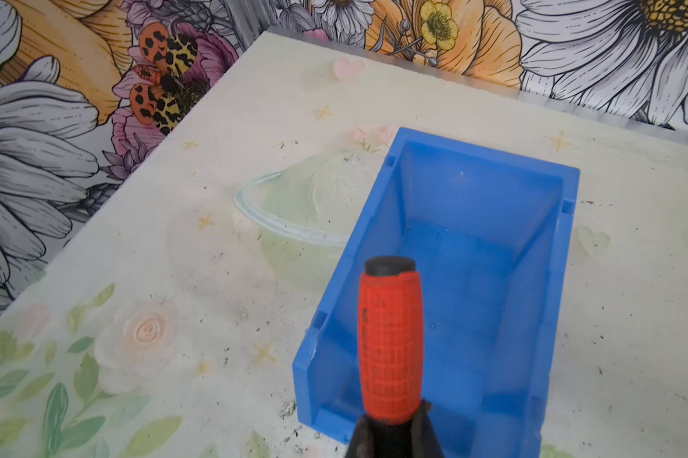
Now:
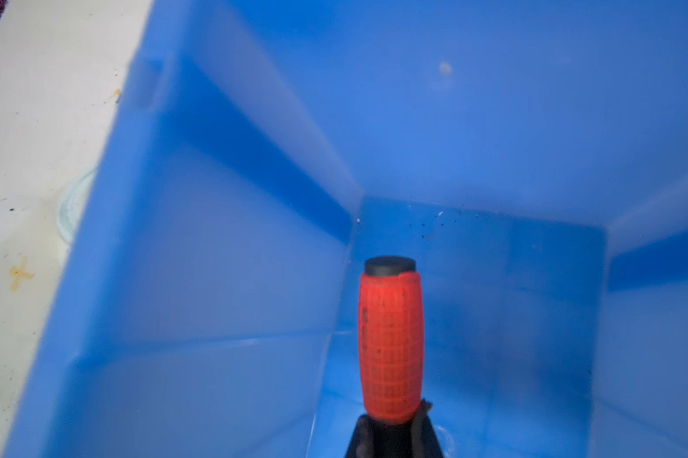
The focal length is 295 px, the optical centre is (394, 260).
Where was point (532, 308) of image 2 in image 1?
[485, 273]
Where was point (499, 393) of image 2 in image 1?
[466, 307]
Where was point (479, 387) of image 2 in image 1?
[457, 303]
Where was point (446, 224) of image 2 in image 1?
[451, 232]
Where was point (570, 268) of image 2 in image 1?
[503, 258]
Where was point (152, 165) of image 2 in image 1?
[384, 173]
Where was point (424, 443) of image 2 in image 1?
on the gripper
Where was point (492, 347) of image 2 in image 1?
[466, 287]
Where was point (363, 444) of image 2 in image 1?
on the gripper
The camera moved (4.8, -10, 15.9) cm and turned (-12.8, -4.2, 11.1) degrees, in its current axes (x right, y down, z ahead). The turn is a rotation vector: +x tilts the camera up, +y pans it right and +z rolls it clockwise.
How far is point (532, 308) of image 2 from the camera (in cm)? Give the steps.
Same point in image 1: (485, 273)
Lens distortion: small
With the camera's turn undone = (485, 273) rotated by (12.8, 4.2, -11.1) degrees = (506, 185)
Parallax in y = 185 - 308 = -123 px
Pixels from centre = 185 - 260 = -75 px
Depth = (focal length * move down - pixels from centre * move ahead) / parallax = (295 * (-10) - (-75) * 15.9) / (-123) = (-2950 - (-1192.5)) / (-123) = -1757.5 / (-123) = 14.3 cm
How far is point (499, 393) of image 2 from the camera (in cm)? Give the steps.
Same point in image 1: (466, 307)
Lens distortion: small, but non-square pixels can throw off triangulation
Depth by eye ≈ 14.3 cm
